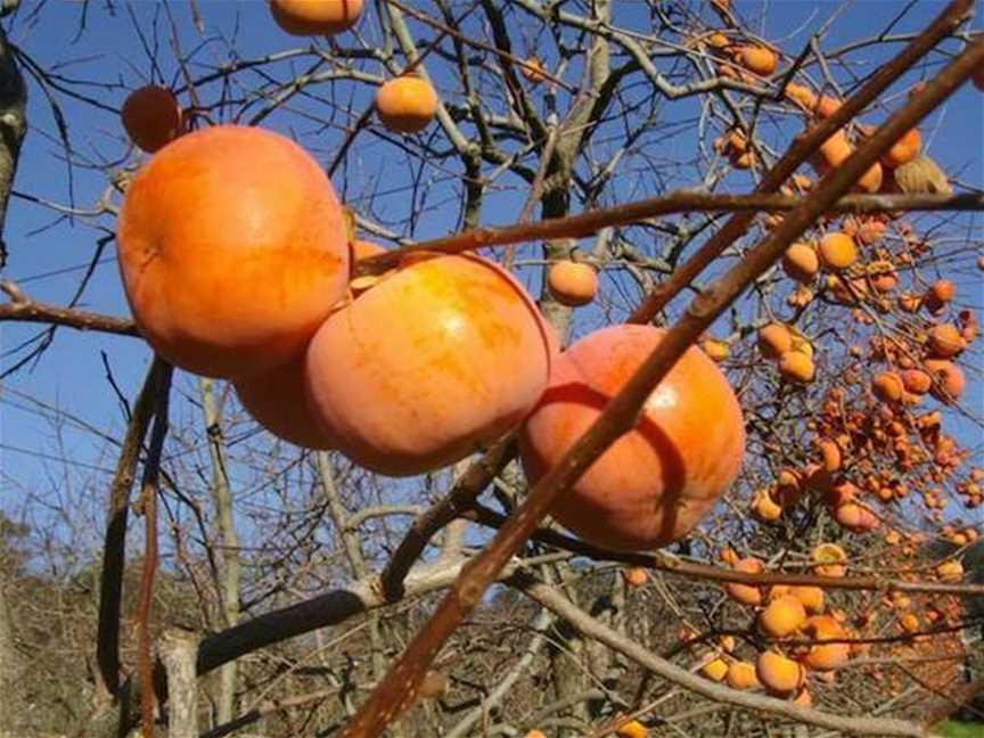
A gripper closing on the persimmon at (230, 251) needs an opening of about 3 inches.
The persimmon at (230, 251) has a depth from the camera of 20 inches.
